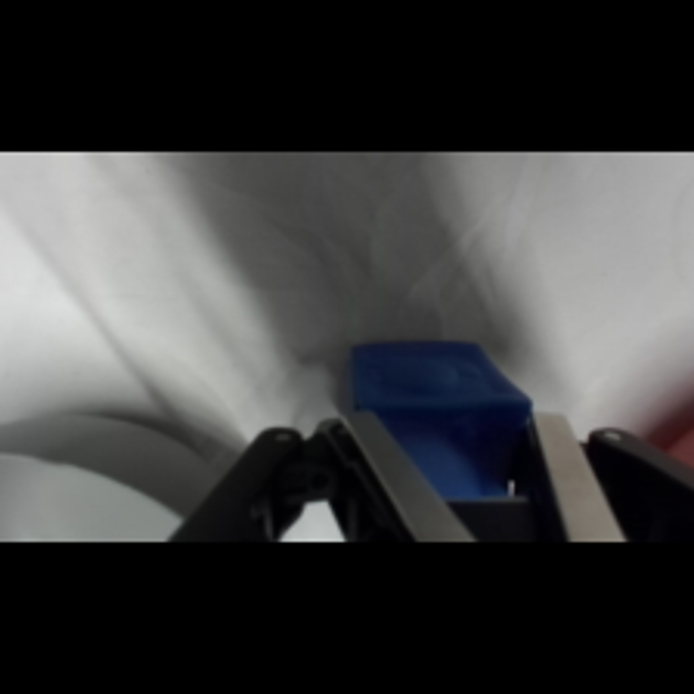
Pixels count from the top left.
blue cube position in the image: (438, 407)
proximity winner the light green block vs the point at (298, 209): no light green block in view
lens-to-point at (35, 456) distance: 12.1 cm
